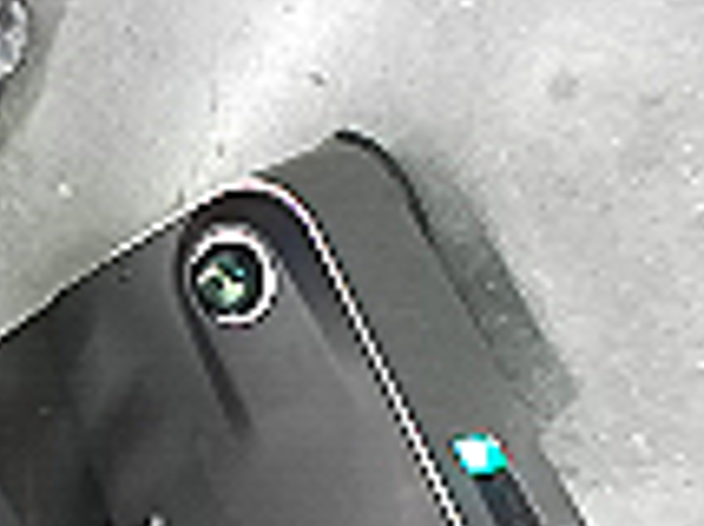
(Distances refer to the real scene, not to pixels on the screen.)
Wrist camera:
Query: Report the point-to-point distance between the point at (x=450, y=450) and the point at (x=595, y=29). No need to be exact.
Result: 371 mm
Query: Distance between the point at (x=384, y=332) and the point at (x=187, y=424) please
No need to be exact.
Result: 138 mm
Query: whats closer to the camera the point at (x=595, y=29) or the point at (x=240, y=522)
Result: the point at (x=240, y=522)
